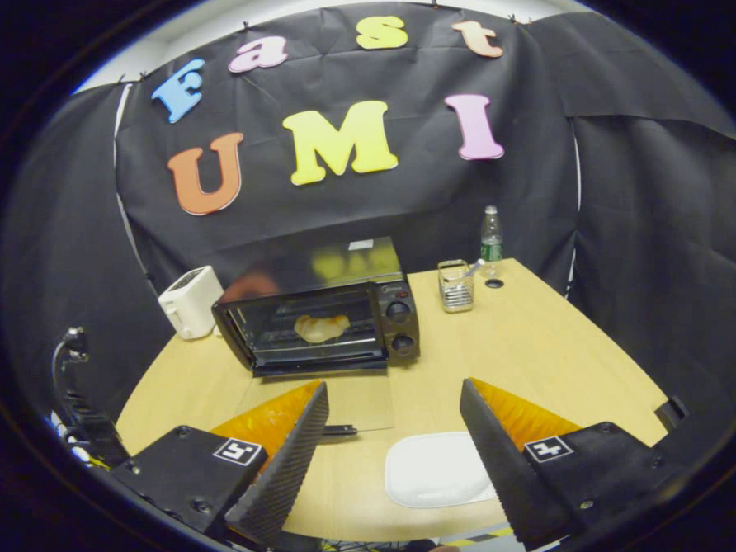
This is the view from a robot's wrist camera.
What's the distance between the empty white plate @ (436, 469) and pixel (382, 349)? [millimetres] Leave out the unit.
251
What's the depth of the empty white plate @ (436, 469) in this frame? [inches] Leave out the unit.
9.4
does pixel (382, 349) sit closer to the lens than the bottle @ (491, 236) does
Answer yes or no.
Yes
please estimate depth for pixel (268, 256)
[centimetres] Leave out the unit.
86.3
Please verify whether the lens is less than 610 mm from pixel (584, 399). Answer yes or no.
Yes
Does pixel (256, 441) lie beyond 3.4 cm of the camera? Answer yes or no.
Yes
